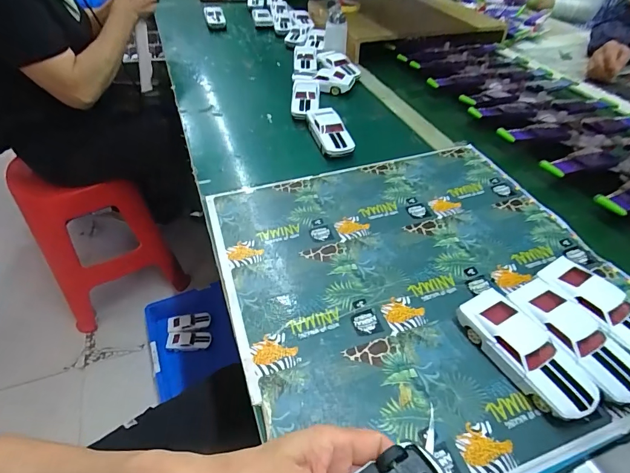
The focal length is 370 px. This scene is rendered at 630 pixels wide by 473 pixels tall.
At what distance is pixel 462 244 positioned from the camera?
47.7 cm

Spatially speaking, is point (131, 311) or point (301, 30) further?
point (131, 311)

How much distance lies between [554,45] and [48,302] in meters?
2.355

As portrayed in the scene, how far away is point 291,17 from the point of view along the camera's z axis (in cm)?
110.9

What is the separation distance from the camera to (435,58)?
0.892 metres

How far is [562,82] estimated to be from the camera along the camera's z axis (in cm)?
77.1

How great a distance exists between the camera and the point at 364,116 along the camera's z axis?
0.707 metres

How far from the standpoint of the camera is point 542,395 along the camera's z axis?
0.326m

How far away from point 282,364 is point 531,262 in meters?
0.326

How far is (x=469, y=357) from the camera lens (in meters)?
0.369

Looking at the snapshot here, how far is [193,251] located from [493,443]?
119.7 centimetres

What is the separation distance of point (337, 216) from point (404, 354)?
0.213 metres

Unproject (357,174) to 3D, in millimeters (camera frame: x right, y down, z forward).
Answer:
(68, -99, 590)

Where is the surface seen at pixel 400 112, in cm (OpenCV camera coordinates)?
(17.1, -24.8, 73.8)

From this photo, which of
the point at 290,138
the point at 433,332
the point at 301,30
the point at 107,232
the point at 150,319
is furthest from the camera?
the point at 107,232

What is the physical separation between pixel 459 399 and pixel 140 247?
1.069 meters

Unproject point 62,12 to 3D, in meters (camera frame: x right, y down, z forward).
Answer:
(-0.564, -0.501, 0.828)

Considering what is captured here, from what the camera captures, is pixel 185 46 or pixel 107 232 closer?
pixel 185 46

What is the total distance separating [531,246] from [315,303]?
28.9 centimetres

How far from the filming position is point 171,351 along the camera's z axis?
115.3cm

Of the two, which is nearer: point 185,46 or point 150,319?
point 185,46

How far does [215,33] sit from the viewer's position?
1.150 m

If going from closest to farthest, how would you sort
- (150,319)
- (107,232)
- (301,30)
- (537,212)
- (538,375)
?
(538,375) < (537,212) < (301,30) < (150,319) < (107,232)
